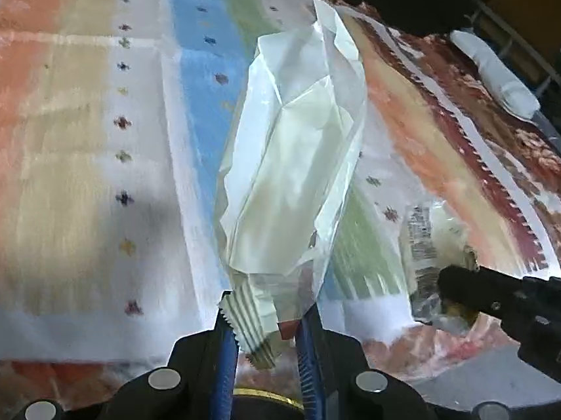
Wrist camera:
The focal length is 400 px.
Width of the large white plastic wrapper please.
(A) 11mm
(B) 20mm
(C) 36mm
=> C
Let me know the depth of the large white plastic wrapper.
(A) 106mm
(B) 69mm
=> A
